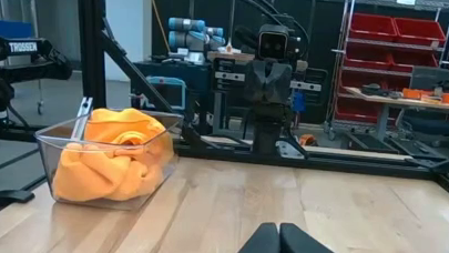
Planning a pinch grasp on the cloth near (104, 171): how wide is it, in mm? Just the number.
171
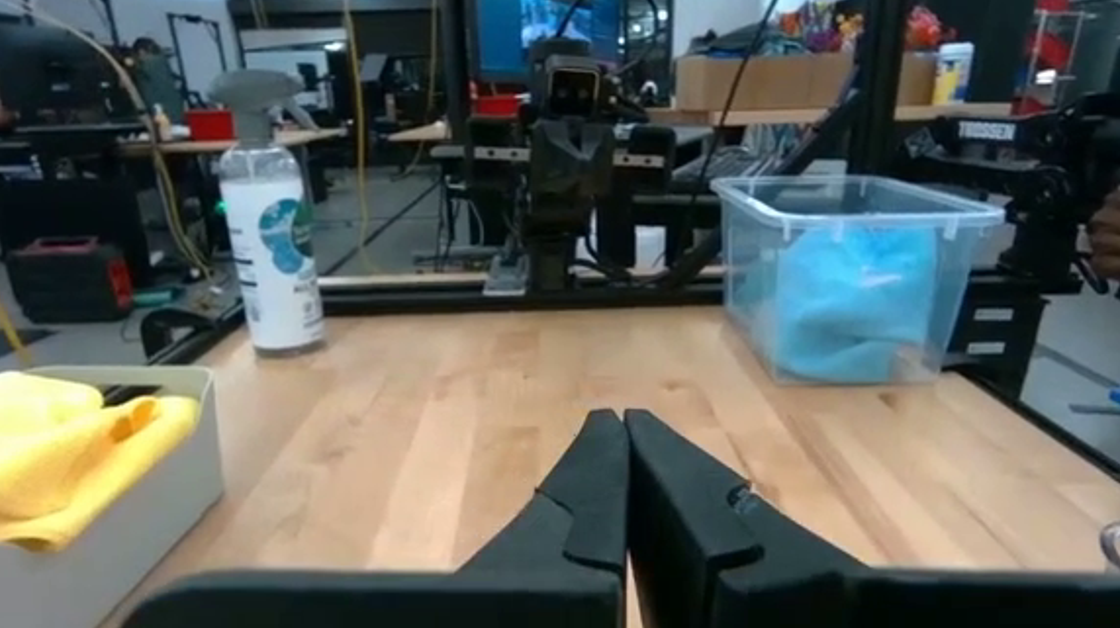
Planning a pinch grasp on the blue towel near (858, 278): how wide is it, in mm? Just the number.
127
